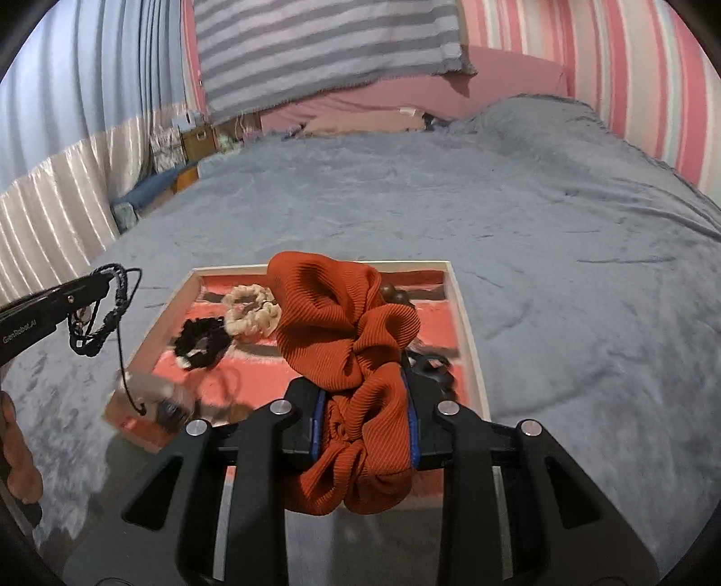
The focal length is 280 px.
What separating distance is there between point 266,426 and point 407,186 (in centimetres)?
57.9

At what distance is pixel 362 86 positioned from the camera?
1317mm

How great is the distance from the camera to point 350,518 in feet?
0.452

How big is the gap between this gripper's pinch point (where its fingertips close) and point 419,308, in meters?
0.171

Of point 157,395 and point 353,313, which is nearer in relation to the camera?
point 353,313

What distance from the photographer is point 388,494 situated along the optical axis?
67mm

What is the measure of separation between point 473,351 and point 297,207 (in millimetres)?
450

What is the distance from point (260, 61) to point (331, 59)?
0.468m

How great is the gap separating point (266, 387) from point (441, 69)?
1675mm

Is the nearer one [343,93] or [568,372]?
[568,372]

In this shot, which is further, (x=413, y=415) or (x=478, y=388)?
(x=478, y=388)

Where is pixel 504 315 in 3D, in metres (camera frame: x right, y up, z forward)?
(0.152, -0.031, 0.269)

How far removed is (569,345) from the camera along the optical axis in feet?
0.710

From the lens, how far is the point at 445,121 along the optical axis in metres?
1.287

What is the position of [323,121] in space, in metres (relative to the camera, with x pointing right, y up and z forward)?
(-0.214, 0.929, 1.361)

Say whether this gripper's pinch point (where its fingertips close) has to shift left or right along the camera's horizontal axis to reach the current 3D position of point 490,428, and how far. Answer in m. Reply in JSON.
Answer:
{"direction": "right", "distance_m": 0.034}

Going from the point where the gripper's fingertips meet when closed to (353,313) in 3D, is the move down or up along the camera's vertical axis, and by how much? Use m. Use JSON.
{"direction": "up", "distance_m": 0.028}

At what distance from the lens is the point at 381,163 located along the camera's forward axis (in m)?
0.727

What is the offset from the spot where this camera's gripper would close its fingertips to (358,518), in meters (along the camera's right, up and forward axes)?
(-0.003, -0.117, 0.008)

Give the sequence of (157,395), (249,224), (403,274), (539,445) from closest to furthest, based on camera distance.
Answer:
1. (539,445)
2. (157,395)
3. (403,274)
4. (249,224)

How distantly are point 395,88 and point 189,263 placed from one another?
1490 millimetres

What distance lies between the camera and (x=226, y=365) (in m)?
0.246

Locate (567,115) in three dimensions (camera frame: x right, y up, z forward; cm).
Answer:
(97.2, 81.0, 84.9)

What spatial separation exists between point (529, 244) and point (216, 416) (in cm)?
44.7

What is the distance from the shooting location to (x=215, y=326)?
0.878ft

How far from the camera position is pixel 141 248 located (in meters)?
0.502

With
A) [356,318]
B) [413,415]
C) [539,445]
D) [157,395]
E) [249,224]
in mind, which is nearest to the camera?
[539,445]
